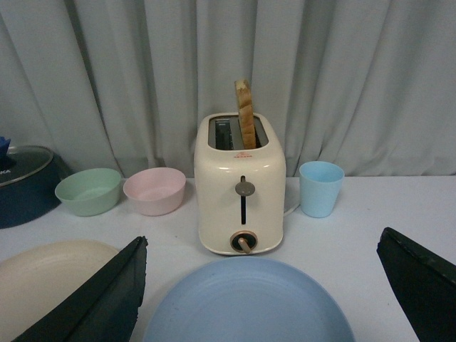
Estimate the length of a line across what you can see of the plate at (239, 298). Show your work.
Physical size ~ 19.8 cm
Opposite edges: (163, 299), (333, 299)
Size in pixels = 333 - 163 = 170 px
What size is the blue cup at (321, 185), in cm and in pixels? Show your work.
Physical size ~ 9.9 cm
Opposite edges: (321, 161), (321, 217)
Size in pixels = 217 - 161 = 56 px
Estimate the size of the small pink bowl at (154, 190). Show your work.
Physical size ~ 10.8 cm
Opposite edges: (124, 191), (184, 191)
Size in pixels = 184 - 124 = 60 px
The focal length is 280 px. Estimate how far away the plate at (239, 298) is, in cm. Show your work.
Distance = focal length * physical size / size in pixels = 280 * 19.8 / 170 = 32.6 cm
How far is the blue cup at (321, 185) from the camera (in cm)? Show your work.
Distance = focal length * physical size / size in pixels = 280 * 9.9 / 56 = 49.5 cm
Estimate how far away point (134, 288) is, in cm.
8.5
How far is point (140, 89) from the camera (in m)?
0.483
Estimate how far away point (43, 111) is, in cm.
51.0
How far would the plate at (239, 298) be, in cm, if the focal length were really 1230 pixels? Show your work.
Distance = focal length * physical size / size in pixels = 1230 * 19.8 / 170 = 143.3 cm
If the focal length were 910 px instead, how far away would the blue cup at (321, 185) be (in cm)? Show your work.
Distance = focal length * physical size / size in pixels = 910 * 9.9 / 56 = 160.9 cm
